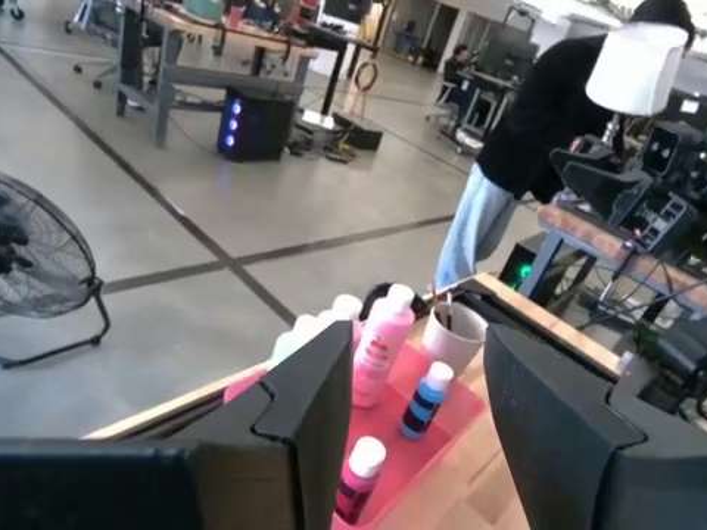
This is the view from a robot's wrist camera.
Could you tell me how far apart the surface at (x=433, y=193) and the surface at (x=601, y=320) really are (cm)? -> 225.4
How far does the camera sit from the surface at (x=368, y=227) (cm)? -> 333.3
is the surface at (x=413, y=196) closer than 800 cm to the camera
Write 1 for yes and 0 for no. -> 1
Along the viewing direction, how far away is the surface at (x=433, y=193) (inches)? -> 173.0
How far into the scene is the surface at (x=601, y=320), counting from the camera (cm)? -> 242.6
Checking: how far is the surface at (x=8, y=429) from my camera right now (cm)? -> 132.9
